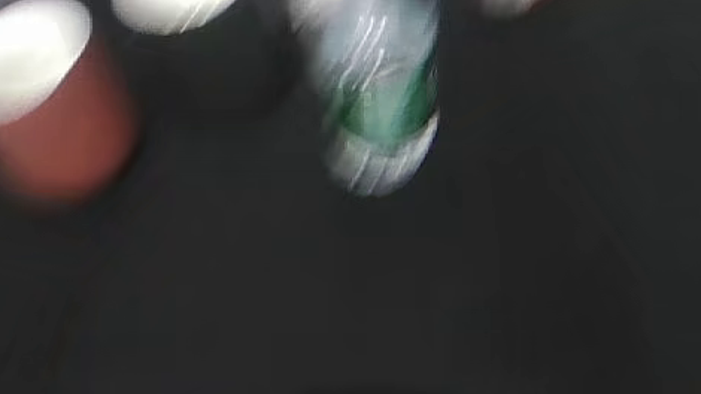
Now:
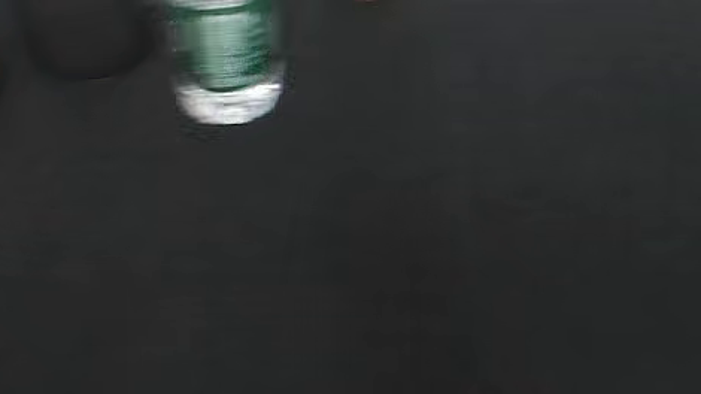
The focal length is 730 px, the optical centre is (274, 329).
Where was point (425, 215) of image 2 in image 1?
[634, 311]
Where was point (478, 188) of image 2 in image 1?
[696, 279]
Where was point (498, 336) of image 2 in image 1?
out of view
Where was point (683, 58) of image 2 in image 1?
out of view
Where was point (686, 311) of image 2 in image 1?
out of view
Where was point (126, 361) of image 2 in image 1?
out of view
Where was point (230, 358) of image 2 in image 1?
out of view
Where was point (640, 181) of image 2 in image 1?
out of view
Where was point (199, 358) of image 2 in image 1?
out of view
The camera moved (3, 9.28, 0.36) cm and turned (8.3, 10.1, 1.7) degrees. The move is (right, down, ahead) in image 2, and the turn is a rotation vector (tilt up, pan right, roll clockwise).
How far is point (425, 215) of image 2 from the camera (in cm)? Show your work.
Match in image 1: (634, 311)
Lens distortion: small
With the camera's turn undone = (634, 311) rotated by (-8.3, -10.1, -1.7) degrees = (488, 407)
Disparity in y = 407 − 215 = 192 px
Pixels from centre = 407 − 329 = 78 px
Depth = (focal length × move down − pixels from centre × move ahead) / disparity = (730 × 9.28 − 78 × 0.36) / 192 = (6774.4 − 28.08) / 192 = 6746.32 / 192 = 35.1 cm
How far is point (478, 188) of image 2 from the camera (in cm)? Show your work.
Match in image 1: (696, 279)
Lens distortion: small
With the camera's turn undone = (696, 279) rotated by (-8.3, -10.1, -1.7) degrees = (538, 375)
Disparity in y = 375 − 188 = 187 px
Pixels from centre = 375 − 329 = 46 px
Depth = (focal length × move down − pixels from centre × move ahead) / disparity = (730 × 9.28 − 46 × 0.36) / 187 = (6774.4 − 16.56) / 187 = 6757.84 / 187 = 36.1 cm
